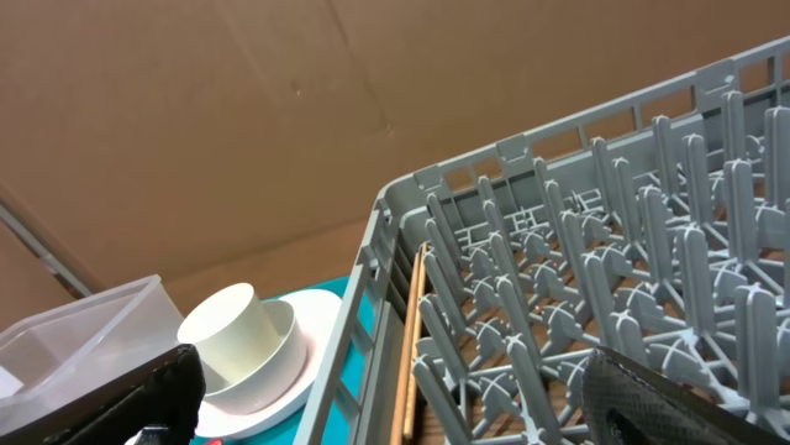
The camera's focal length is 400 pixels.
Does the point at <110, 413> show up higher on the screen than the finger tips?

No.

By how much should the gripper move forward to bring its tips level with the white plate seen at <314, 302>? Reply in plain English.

Something like 31.0 cm.

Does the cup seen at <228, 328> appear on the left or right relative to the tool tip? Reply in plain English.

Left!

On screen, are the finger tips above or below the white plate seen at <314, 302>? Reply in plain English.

The finger tips appear below the white plate seen at <314, 302> in the photo.

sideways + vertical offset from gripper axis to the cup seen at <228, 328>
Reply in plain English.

It's 14.1 cm left and 15.6 cm down in the gripper's frame.

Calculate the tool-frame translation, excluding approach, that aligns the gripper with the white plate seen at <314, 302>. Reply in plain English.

Shift 9.2 cm left and 20.7 cm down.

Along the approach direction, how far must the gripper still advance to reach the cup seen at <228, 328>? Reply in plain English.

About 20.2 cm, forward only.

